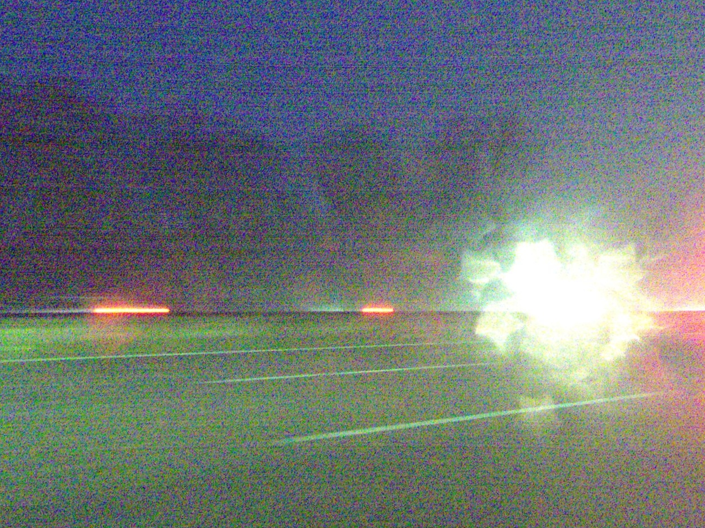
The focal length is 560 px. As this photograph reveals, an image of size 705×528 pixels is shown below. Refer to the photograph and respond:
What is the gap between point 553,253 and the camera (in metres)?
21.3

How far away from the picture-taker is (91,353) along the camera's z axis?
38.5 feet

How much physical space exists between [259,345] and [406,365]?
442 cm

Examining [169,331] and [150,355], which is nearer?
[150,355]

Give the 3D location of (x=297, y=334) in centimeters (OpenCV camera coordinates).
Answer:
(-147, 181, 1479)

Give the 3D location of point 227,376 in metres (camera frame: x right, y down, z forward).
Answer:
(-2.02, 1.76, 8.98)

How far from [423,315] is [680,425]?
35.8ft

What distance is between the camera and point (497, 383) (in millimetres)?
8669

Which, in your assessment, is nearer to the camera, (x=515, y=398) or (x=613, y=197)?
(x=515, y=398)

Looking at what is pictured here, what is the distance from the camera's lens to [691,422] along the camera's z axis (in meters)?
6.31

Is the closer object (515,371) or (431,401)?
(431,401)

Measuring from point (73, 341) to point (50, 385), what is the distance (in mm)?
4468

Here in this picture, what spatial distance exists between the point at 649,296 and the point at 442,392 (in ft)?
140

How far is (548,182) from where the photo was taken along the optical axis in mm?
21045

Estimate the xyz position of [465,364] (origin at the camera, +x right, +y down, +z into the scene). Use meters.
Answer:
(2.20, 1.88, 10.69)

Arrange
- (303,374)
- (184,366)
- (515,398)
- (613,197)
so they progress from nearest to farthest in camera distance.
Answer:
1. (515,398)
2. (303,374)
3. (184,366)
4. (613,197)

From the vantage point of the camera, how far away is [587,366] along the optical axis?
1083cm

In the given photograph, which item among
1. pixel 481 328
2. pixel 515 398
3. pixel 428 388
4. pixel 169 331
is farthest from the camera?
pixel 481 328

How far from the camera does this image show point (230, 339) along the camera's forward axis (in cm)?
1379

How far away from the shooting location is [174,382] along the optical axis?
847cm

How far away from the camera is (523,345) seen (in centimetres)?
1467

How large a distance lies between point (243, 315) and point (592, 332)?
13133 mm

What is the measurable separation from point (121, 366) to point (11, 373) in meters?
1.67
